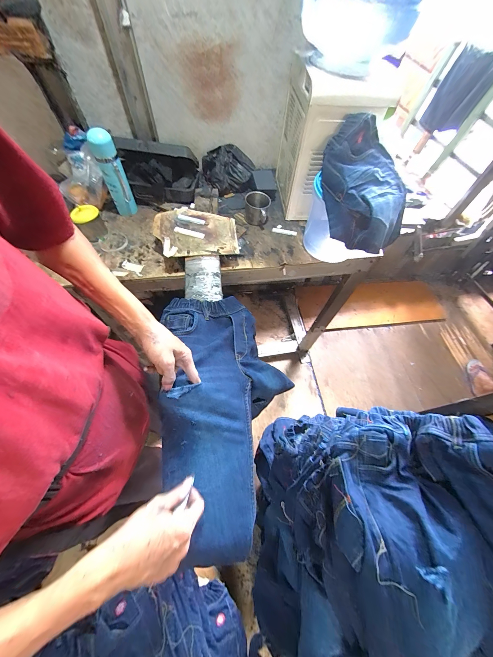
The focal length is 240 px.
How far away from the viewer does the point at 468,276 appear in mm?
1796

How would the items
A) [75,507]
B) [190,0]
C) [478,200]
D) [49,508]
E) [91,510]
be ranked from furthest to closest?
[478,200], [190,0], [91,510], [75,507], [49,508]

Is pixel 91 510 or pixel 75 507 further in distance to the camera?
pixel 91 510

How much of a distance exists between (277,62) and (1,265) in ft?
3.059

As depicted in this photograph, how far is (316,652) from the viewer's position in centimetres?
57.8

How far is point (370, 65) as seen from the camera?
556 millimetres

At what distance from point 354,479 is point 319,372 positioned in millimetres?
1086

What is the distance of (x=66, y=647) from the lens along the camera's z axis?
0.560 m

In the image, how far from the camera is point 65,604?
24.2cm

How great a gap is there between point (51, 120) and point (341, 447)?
130.1 cm

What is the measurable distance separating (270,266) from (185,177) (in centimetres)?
40.6

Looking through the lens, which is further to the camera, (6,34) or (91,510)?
(6,34)

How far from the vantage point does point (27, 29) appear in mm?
540

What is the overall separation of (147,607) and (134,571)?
0.502m

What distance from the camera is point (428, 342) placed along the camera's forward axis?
65.31 inches

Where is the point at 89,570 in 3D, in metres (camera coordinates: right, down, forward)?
(-0.169, 0.261, 0.257)

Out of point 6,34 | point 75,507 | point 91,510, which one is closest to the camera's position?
point 75,507

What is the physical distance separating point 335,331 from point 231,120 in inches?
48.72

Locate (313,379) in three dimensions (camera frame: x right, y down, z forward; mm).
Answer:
(408, 315, 1466)

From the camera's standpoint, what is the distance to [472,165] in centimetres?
150.0

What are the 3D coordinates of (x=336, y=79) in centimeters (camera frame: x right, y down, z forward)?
(20.1, -55.7, 53.6)

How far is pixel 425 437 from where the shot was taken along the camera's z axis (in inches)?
18.04
